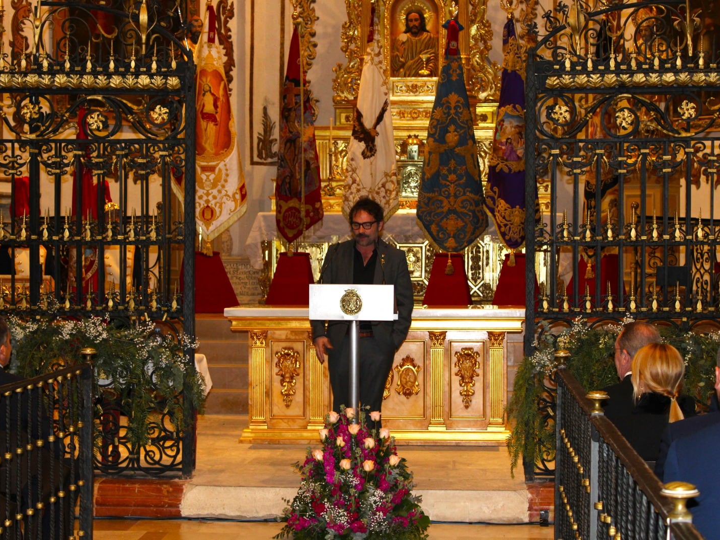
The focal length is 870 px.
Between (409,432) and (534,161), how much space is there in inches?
93.6

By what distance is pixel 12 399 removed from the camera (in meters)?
4.08

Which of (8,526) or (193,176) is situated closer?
(8,526)

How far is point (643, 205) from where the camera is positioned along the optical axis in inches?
208

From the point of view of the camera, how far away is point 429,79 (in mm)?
11645

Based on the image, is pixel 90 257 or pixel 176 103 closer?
pixel 176 103

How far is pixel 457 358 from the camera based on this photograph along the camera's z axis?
6667mm

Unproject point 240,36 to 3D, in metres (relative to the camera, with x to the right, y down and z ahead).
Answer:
(-1.66, -3.25, 12.14)

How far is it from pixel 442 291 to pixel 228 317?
2.57 m

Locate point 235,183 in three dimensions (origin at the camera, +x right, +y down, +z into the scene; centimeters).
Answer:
(-127, -89, 890)

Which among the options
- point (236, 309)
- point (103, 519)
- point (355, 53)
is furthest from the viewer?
point (355, 53)

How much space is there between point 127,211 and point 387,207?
15.5ft

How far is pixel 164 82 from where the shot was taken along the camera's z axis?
5.55 metres

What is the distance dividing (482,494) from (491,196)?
10.9 ft

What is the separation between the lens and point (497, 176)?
7852 millimetres

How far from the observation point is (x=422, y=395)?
6.66 meters

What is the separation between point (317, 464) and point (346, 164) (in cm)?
693

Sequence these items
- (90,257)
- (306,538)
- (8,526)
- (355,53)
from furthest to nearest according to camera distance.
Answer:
(355,53)
(90,257)
(306,538)
(8,526)

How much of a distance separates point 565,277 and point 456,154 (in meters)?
3.07

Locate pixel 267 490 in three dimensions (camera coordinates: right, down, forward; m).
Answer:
(-0.56, 1.35, 5.33)

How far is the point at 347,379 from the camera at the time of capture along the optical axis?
5119 mm

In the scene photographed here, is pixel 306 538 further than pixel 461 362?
No

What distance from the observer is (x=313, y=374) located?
6.71m
